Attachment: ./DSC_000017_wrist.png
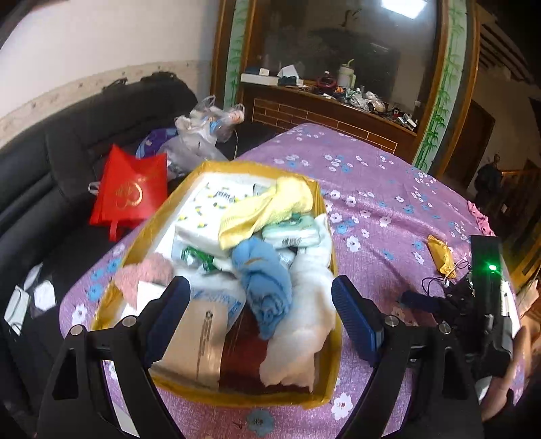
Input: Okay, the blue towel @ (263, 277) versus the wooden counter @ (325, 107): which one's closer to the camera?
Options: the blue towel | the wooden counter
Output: the blue towel
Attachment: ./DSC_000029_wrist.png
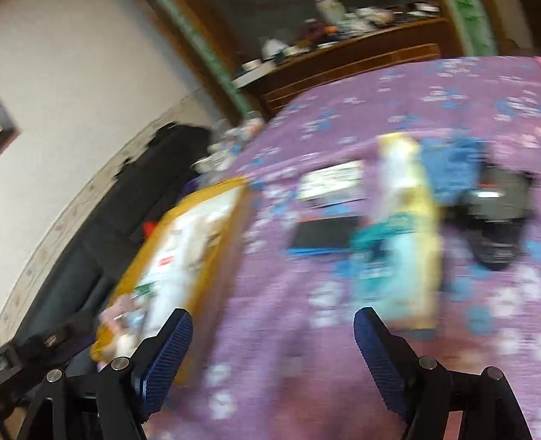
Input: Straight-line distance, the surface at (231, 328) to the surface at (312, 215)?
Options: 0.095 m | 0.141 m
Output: 0.141 m
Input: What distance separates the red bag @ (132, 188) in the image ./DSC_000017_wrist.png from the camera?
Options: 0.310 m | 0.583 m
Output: 0.583 m
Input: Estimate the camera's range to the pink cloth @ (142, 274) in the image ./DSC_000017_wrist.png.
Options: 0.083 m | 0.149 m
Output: 0.149 m
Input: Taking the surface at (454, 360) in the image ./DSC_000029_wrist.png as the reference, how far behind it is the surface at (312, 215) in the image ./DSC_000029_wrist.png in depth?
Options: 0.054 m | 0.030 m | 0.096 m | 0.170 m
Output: 0.170 m
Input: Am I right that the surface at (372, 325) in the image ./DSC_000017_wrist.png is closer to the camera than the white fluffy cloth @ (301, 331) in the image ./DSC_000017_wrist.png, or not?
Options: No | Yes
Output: Yes
